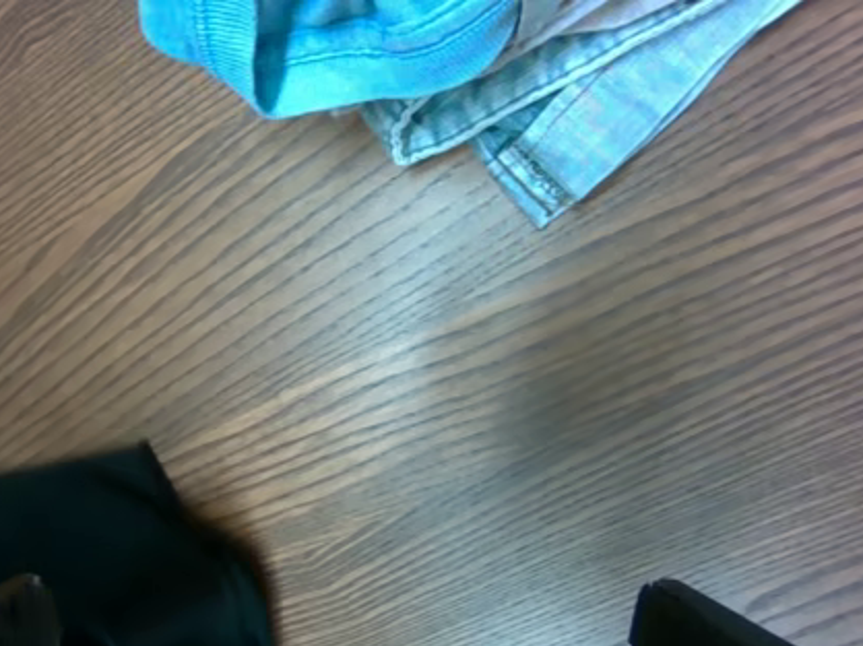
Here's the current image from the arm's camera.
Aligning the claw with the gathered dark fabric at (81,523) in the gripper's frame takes 13.3 cm left and 14.0 cm down.
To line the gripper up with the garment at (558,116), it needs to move 7.5 cm right.
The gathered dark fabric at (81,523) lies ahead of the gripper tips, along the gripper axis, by 20.2 cm.
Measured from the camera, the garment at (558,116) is 23.7 cm away.
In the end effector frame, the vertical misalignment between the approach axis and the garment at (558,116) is 5.4 cm up.
